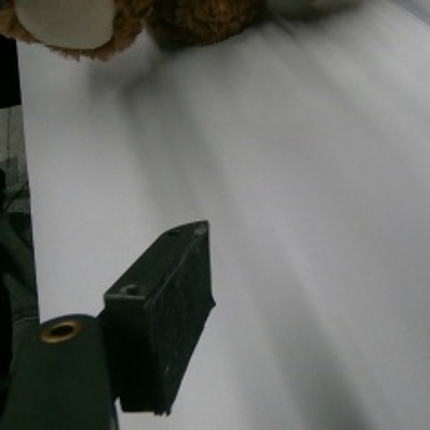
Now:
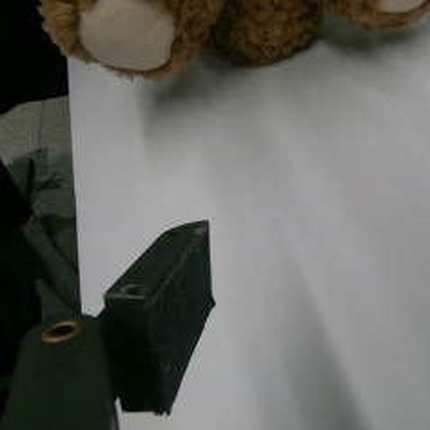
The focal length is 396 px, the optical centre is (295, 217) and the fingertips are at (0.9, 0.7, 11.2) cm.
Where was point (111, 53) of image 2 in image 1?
[53, 32]
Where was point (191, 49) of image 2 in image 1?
[134, 25]
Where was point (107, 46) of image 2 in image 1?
[48, 24]
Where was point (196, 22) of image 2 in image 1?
out of view
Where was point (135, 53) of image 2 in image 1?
[78, 31]
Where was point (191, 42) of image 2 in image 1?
[133, 18]
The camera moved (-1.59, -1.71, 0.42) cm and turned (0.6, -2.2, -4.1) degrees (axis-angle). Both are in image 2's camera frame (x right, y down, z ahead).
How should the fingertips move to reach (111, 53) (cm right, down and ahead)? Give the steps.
Match in image 1: (53, 32)
Lens distortion: small
With the camera's turn undone = (53, 32) rotated by (-0.6, 2.2, 4.1) degrees = (88, 25)
Parallax in y = 25 - 53 = -28 px
Pixels from centre = 25 - 217 = -192 px
Depth = (focal length * move down - pixels from centre * move ahead) / parallax = (396 * (-1.71) - (-192) * 0.42) / (-28) = (-677.16 - (-80.64)) / (-28) = -596.52 / (-28) = 21.3 cm
Right of the camera = (x - centre x) * depth / focal length = (111 - 295) * 21.3 / 396 = -9.9 cm
Down from the camera = (y - centre y) * depth / focal length = (53 - 217) * 21.3 / 396 = -8.8 cm
From the fingertips = (right, down, depth) - fingertips = (-9.9, -8.8, 21.3) - (0.9, 0.7, 11.2) = (-10.8, -9.5, 10.1) cm
Would closing now pinch that exact spot? no
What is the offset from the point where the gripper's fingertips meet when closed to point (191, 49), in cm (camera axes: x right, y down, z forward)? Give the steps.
Match in image 1: (134, 25)
Lens distortion: small
With the camera's turn undone = (134, 25) rotated by (-0.6, 2.2, 4.1) degrees = (166, 22)
Parallax in y = 22 - 49 = -27 px
Pixels from centre = 22 - 217 = -195 px
Depth = (focal length * move down - pixels from centre * move ahead) / parallax = (396 * (-1.71) - (-195) * 0.42) / (-27) = (-677.16 - (-81.9)) / (-27) = -595.26 / (-27) = 22.0 cm
Right of the camera = (x - centre x) * depth / focal length = (191 - 295) * 22.0 / 396 = -5.8 cm
Down from the camera = (y - centre y) * depth / focal length = (49 - 217) * 22.0 / 396 = -9.3 cm
From the fingertips = (right, down, depth) - fingertips = (-5.8, -9.3, 22.0) - (0.9, 0.7, 11.2) = (-6.7, -10.0, 10.8) cm
Would closing now pinch that exact spot? no
